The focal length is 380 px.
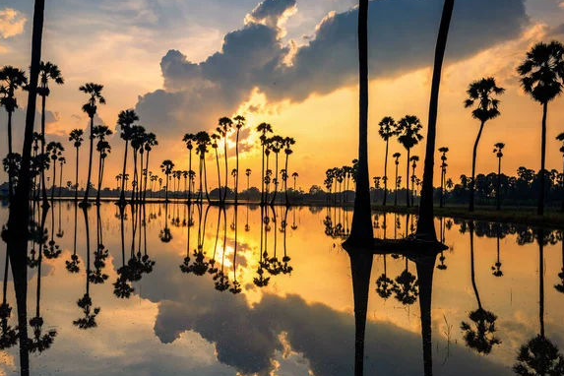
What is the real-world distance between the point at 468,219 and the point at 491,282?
3800cm

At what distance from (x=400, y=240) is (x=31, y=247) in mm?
17545

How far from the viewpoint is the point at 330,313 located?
8.21 metres

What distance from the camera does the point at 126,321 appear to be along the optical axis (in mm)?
7521

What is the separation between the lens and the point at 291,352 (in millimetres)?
6073

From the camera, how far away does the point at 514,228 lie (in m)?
32.4

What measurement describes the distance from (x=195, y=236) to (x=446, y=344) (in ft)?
63.6

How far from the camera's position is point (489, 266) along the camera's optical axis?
14427 mm

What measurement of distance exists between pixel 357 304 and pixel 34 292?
25.9 feet

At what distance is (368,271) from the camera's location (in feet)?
42.6

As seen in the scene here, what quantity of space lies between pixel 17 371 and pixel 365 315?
6074 millimetres

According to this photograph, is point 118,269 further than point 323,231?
No

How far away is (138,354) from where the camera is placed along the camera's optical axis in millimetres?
5902

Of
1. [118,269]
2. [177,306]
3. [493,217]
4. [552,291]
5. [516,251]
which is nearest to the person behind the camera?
[177,306]

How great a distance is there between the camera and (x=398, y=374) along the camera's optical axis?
17.4ft

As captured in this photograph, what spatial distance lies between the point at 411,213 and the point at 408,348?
60458 millimetres

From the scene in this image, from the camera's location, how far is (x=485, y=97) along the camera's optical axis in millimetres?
52005

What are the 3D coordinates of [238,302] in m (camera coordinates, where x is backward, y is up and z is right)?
(-9.06, -2.73, -1.03)

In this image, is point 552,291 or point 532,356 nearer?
point 532,356

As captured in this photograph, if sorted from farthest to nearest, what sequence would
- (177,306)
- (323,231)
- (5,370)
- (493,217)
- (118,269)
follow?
(493,217)
(323,231)
(118,269)
(177,306)
(5,370)

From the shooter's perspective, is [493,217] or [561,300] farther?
[493,217]

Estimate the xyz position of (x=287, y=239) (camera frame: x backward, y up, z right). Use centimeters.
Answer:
(-2341, -319, 36)

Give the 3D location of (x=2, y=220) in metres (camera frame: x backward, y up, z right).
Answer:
(-33.87, -2.96, -24.96)
